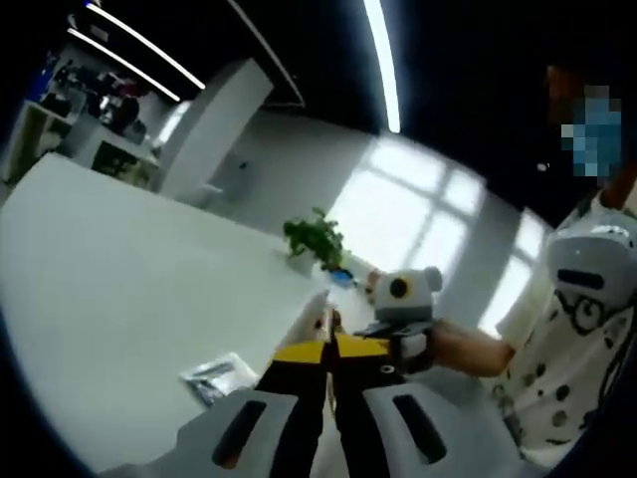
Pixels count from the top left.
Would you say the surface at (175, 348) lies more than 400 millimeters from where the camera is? no
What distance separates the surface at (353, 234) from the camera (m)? approximately 2.603 meters
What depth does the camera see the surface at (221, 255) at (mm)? approximately 685 millimeters
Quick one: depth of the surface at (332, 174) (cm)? approximately 279.7 centimeters
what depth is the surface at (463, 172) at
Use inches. approximately 90.7 inches
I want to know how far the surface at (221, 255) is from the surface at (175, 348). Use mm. approximately 495 millimeters
